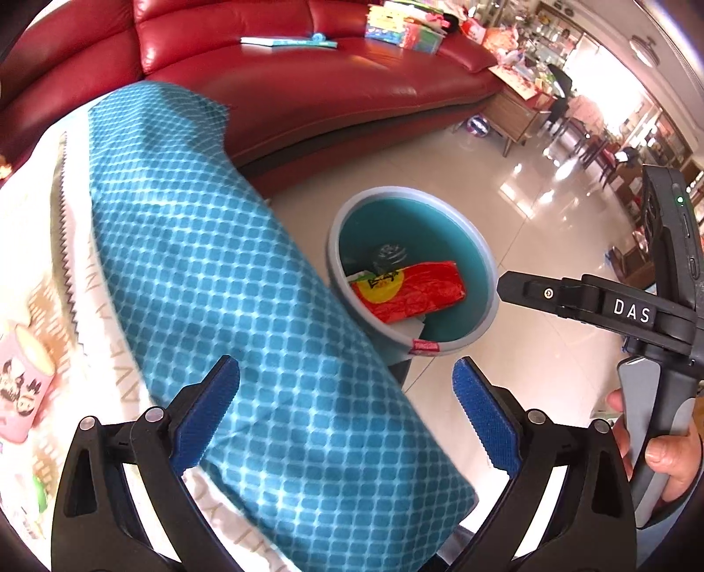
From the look of it, the point at (124, 304) is 16 centimetres from the camera.
The camera sees the point at (339, 359) at a depth of 17 centimetres.
Between the point at (425, 203) and the point at (326, 304), the nearer to the camera turns out to be the point at (326, 304).
